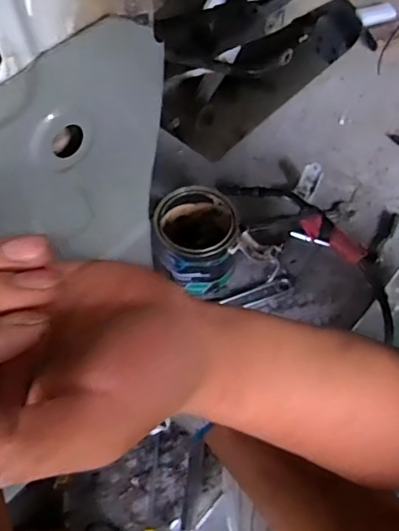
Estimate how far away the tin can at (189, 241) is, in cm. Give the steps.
Edges: (199, 185), (199, 297)
Actual size ≈ 22.1 cm
Size in pixels = 297 − 185 = 112 px
Focal length ≈ 520 px
Depth = focal length × actual size ÷ size in pixels = 520 × 22.1 ÷ 112 = 102.6 cm
